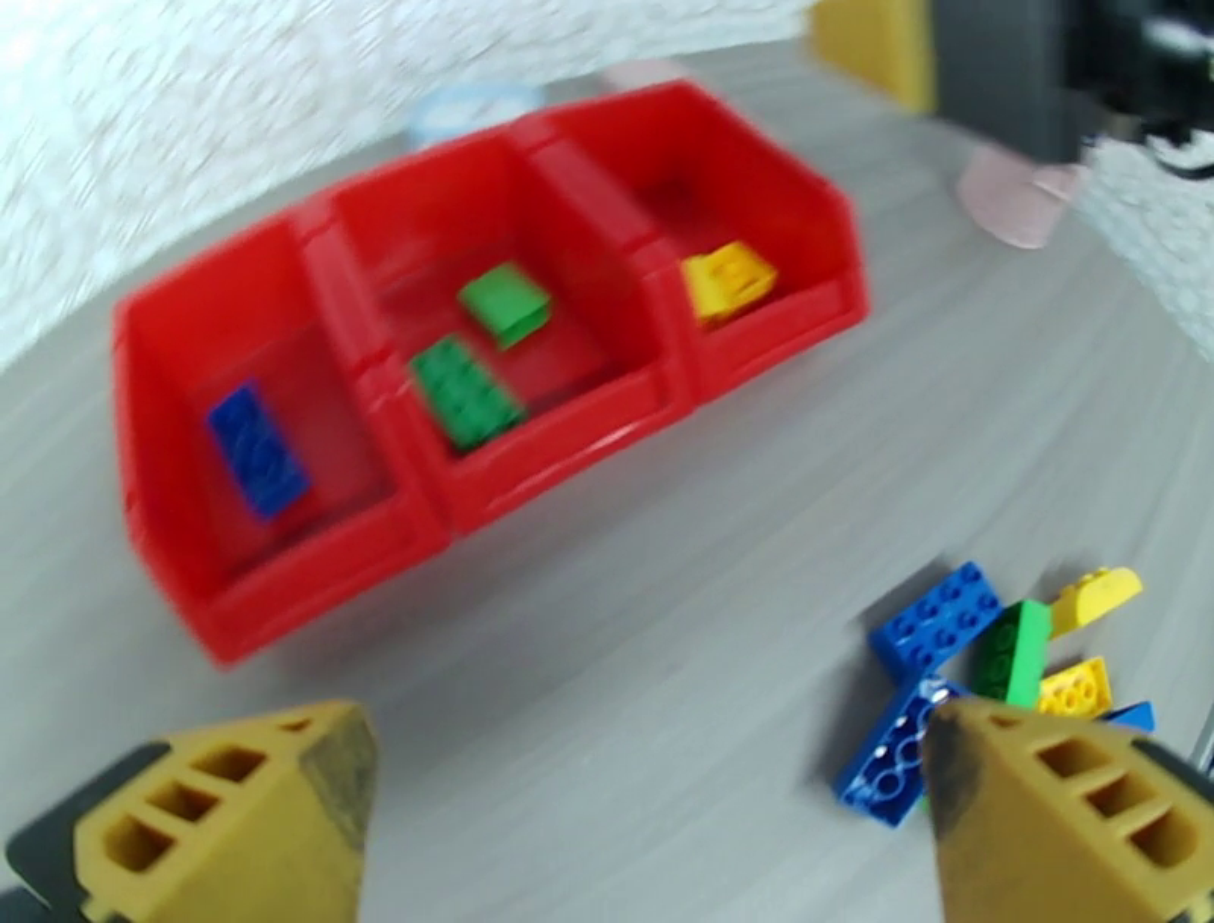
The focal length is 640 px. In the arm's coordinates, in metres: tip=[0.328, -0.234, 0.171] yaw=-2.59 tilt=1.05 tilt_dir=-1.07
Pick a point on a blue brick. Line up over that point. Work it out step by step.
Blue brick: pixel (272, 478)
Spot straight below the gripper: (597, 783)
Error right in the image: about -0.153 m
Error up in the image: about 0.113 m
Image right, in the arm's axes = (cos(yaw), sin(yaw)) = (cos(-2.59), sin(-2.59)) = (-0.852, -0.524)
Image up, in the arm's axes = (-sin(yaw), cos(yaw)) = (0.524, -0.852)
Move = error right * image right + error up * image up = -0.153 * (-0.852, -0.524) + 0.113 * (0.524, -0.852) = (0.190, -0.016) m
Goal = tip + move = (0.328, -0.234) + (0.190, -0.016) = (0.518, -0.250) m
Length of the move = sqrt(0.190^2 + (-0.016)^2) = 0.191 m
Lined up before the move (within 0.02 m)? 0.191 >= 0.02, so no
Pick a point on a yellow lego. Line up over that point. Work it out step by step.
Yellow lego: pixel (1102, 591)
Spot straight below the gripper: (597, 783)
Error right in the image: about 0.257 m
Error up in the image: about 0.065 m
Image right, in the arm's axes = (cos(yaw), sin(yaw)) = (cos(-2.59), sin(-2.59)) = (-0.852, -0.524)
Image up, in the arm's axes = (-sin(yaw), cos(yaw)) = (0.524, -0.852)
Move = error right * image right + error up * image up = 0.257 * (-0.852, -0.524) + 0.065 * (0.524, -0.852) = (-0.185, -0.190) m
Goal = tip + move = (0.328, -0.234) + (-0.185, -0.190) = (0.143, -0.424) m
Length of the move = sqrt((-0.185)^2 + (-0.190)^2) = 0.265 m
Lined up before the move (within 0.02 m)? 0.265 >= 0.02, so no
